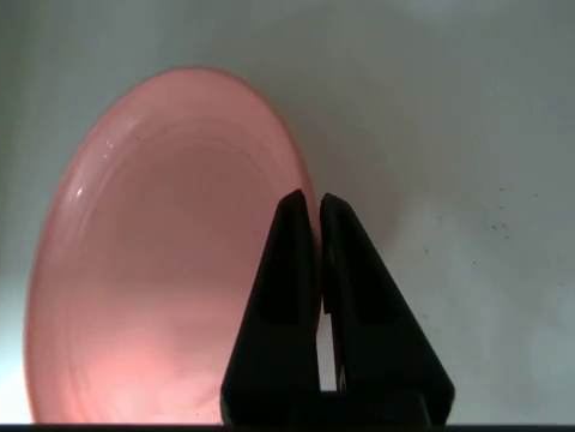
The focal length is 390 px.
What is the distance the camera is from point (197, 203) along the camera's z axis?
0.161 m

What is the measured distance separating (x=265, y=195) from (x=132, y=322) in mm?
85

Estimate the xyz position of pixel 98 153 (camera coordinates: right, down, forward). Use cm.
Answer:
(-8.6, -2.9, 18.0)

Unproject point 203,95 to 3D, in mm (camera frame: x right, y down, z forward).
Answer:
(-32, -46, 150)

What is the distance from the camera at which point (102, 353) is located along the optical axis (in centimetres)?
17.5

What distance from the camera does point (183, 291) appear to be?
0.539 feet

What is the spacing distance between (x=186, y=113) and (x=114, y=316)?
95mm

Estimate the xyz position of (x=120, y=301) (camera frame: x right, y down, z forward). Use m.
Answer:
(-0.074, 0.038, 0.174)

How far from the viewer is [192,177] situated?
16.1 cm

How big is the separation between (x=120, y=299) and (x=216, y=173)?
7.3 cm

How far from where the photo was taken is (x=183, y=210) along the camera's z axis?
16.4 cm

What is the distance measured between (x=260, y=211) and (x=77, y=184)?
3.86 inches

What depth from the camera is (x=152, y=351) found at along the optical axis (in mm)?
167

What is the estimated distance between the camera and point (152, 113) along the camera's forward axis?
165 millimetres

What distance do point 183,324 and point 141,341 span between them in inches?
0.87

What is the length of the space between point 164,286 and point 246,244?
0.144 feet

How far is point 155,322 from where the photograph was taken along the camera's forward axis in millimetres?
167

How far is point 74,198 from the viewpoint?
7.34 inches
